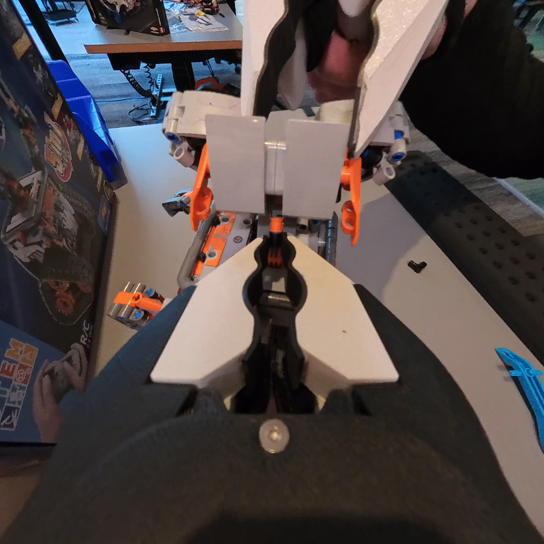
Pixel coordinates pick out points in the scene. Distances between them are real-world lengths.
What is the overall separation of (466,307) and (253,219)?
25.7 cm

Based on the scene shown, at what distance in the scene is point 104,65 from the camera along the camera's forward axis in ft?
8.882

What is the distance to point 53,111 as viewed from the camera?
0.786 ft

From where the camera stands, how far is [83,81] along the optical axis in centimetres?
245.8

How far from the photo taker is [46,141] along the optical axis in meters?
0.218

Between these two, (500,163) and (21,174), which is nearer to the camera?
(21,174)

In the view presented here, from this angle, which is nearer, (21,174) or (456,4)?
(456,4)

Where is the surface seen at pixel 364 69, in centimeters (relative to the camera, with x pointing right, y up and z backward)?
(3.3, 7.2, -8.5)

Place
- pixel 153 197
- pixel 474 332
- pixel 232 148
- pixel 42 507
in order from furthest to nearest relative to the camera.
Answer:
pixel 153 197, pixel 474 332, pixel 232 148, pixel 42 507

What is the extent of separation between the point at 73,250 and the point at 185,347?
0.752 ft

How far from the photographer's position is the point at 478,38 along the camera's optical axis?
167mm

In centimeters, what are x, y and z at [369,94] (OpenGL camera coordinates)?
(3.5, 6.4, -8.6)

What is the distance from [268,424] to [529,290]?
1.113 ft

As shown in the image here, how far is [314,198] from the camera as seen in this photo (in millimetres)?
111

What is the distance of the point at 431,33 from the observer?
86 mm

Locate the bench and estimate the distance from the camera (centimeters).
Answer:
(397,303), 27.0 centimeters

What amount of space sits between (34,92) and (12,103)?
0.041 m

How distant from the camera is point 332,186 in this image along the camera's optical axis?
10.8 cm
